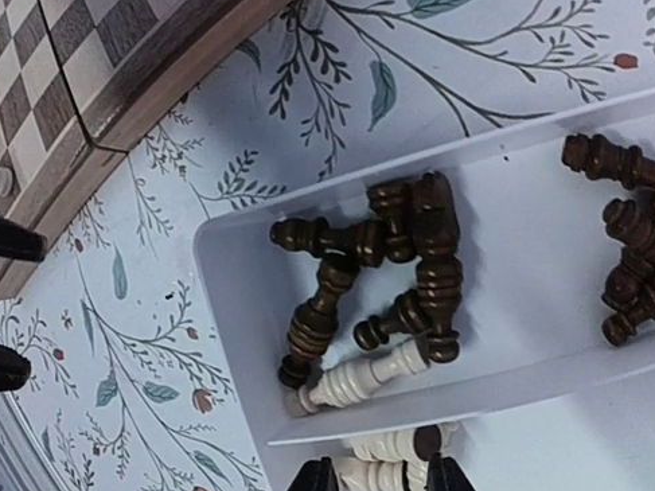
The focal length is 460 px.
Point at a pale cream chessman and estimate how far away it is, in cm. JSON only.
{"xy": [357, 380], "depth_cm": 15.9}
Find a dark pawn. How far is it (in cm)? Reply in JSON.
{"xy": [404, 316], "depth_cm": 15.3}
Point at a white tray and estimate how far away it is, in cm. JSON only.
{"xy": [538, 256], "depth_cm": 15.4}
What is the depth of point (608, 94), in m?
0.146
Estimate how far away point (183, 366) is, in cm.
19.6
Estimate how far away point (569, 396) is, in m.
0.153
